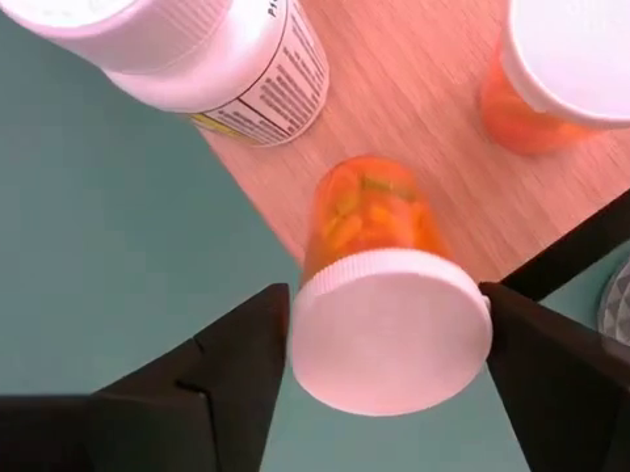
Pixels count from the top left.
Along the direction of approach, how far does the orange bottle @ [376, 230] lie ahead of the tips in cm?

About 0.6 cm.

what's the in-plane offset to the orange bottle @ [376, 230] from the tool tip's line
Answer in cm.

Move 0.5 cm to the left and 1.9 cm up to align with the orange bottle @ [376, 230].

